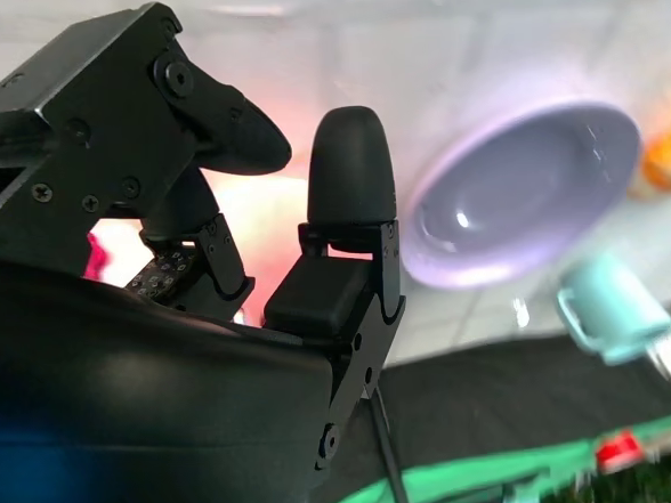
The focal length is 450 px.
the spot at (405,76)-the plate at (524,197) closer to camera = The spot at (405,76).
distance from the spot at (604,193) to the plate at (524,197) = 6.3 centimetres.
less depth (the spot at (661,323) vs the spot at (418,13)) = The spot at (418,13).
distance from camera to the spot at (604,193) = 36.7 centimetres.
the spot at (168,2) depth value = 19.9 centimetres.
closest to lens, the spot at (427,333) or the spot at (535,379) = The spot at (427,333).
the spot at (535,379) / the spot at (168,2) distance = 108.3 centimetres.
